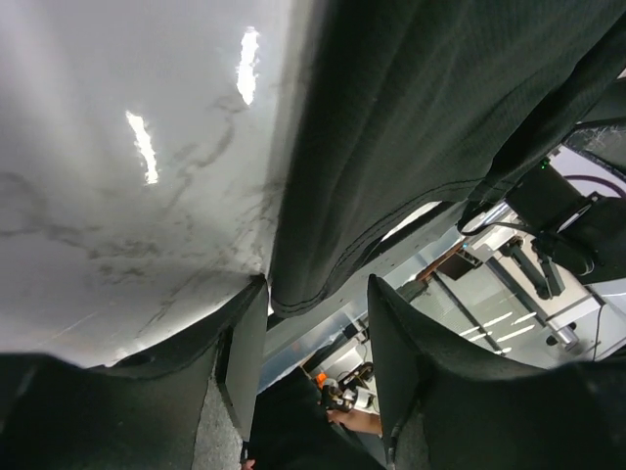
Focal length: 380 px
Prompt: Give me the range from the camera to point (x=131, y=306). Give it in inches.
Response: 3.8 in

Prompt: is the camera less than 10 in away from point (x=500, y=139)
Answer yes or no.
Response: yes

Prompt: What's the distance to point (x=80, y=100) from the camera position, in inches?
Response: 1.7 in

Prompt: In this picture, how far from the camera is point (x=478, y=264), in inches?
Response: 147.0 in

